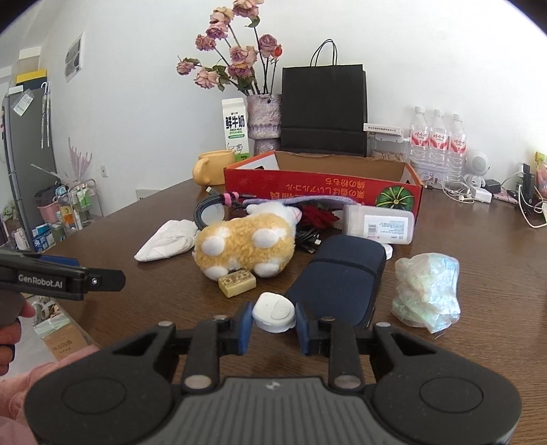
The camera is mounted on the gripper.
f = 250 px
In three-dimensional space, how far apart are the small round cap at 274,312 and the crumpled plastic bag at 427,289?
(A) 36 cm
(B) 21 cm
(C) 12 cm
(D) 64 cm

(C) 12 cm

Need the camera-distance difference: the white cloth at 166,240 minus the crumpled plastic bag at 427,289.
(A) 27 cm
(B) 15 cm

(B) 15 cm

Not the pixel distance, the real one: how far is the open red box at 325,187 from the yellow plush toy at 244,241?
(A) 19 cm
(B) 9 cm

(A) 19 cm

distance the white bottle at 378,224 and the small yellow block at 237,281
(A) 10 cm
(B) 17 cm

(B) 17 cm

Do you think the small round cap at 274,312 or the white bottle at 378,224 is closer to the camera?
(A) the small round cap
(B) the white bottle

(A) the small round cap

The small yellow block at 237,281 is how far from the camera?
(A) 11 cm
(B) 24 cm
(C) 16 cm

(B) 24 cm

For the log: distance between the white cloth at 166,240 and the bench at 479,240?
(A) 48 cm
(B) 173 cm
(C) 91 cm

(A) 48 cm

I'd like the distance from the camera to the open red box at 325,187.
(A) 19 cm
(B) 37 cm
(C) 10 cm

(B) 37 cm

